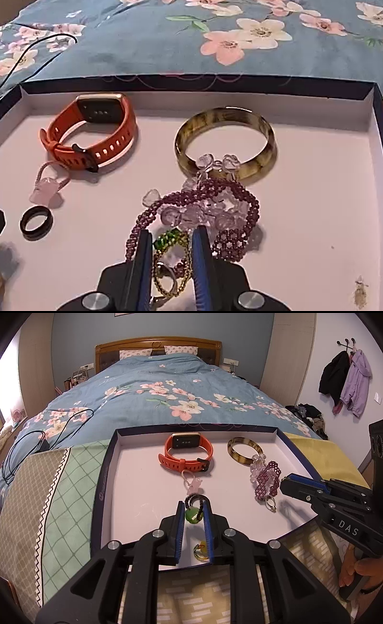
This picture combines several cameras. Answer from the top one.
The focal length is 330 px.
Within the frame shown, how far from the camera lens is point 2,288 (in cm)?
15.2

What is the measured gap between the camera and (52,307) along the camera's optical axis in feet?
0.465

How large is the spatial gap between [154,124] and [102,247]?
3.99 inches

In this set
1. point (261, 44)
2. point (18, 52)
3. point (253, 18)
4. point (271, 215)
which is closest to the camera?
point (271, 215)

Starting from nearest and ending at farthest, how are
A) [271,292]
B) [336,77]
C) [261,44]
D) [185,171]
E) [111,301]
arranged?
1. [111,301]
2. [271,292]
3. [185,171]
4. [336,77]
5. [261,44]

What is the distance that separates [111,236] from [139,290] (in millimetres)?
93

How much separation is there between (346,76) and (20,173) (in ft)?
1.197

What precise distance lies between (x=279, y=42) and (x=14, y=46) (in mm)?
737

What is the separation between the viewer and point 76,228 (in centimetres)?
17.8

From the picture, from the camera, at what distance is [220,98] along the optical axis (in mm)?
223

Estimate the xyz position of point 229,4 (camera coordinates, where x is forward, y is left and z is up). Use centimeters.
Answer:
(55.4, -7.3, 27.4)

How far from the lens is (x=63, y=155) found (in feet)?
0.671

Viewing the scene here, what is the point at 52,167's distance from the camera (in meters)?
0.220

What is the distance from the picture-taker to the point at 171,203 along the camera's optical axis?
0.155m

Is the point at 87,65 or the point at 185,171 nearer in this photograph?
the point at 185,171

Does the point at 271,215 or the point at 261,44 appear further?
the point at 261,44

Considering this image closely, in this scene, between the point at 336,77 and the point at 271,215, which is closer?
the point at 271,215

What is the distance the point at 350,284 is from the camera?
0.128 m

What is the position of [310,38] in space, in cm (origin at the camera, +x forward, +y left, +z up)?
(44.9, -17.9, 17.4)

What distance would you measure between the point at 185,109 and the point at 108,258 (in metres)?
0.121

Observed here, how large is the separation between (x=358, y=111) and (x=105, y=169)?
0.170 m

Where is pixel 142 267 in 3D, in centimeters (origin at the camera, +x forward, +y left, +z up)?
(9.2, 1.4, -3.3)

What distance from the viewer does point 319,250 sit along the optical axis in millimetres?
144
